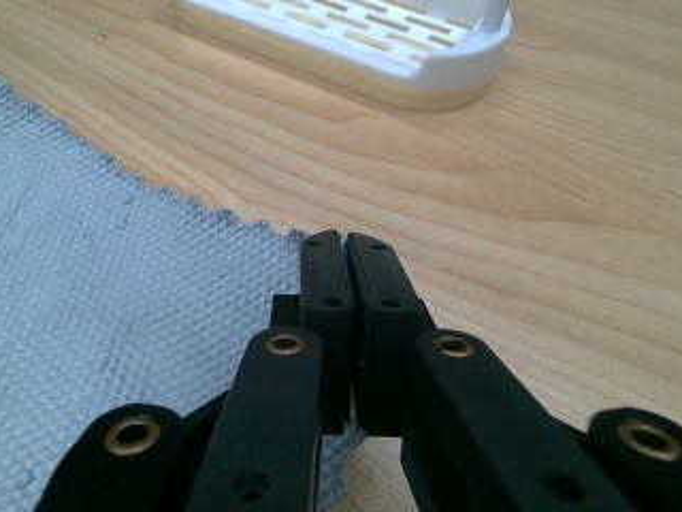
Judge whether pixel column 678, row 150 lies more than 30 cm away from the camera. no
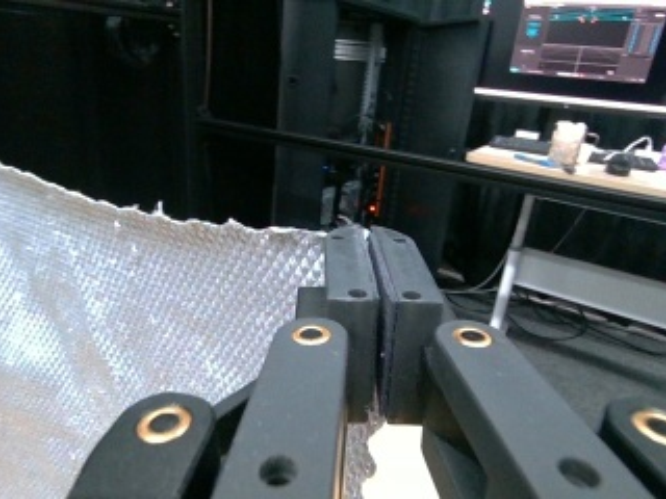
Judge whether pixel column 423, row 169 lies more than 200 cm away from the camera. no
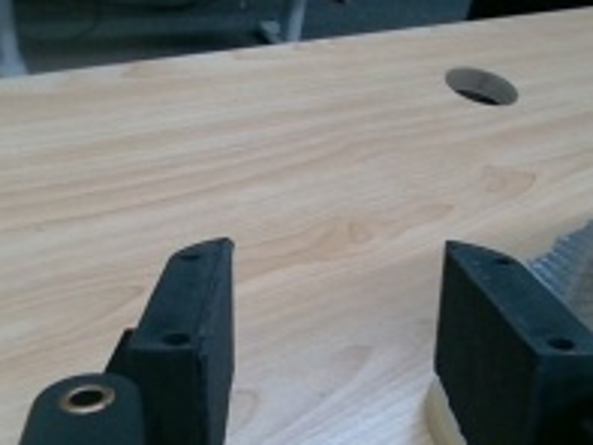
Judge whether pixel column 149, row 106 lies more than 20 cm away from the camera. yes
